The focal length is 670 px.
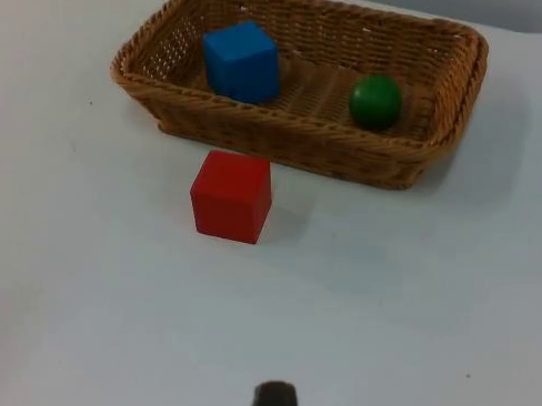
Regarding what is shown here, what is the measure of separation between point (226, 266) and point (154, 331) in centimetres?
7.4

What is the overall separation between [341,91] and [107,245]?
0.259 m

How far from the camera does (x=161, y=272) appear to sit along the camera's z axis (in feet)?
1.648

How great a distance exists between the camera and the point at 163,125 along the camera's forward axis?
1.983 feet

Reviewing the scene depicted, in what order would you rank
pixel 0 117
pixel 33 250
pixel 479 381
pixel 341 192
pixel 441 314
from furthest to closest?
pixel 0 117 → pixel 341 192 → pixel 33 250 → pixel 441 314 → pixel 479 381

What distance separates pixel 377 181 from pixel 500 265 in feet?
0.381

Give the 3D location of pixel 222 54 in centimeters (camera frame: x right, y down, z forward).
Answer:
(-4.1, -12.4, 58.0)

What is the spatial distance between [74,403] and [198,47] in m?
0.379

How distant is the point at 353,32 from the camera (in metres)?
0.642

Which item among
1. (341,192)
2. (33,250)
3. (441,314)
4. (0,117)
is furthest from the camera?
(0,117)

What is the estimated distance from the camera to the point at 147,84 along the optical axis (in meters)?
0.554

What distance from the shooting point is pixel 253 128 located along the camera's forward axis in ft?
1.802

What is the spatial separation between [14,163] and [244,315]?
0.856ft

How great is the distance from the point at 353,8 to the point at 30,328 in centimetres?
39.7

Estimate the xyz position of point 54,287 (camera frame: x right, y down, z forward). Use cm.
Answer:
(-15.9, 6.3, 49.4)

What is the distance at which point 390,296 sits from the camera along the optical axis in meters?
0.483

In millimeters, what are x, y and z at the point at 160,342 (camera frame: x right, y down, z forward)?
(-76, 96, 459)

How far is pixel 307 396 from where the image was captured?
0.428 m

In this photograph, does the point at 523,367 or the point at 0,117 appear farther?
the point at 0,117

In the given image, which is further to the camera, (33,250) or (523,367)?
(33,250)

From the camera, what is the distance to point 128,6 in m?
0.774

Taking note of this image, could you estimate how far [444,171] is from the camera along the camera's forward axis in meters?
0.574
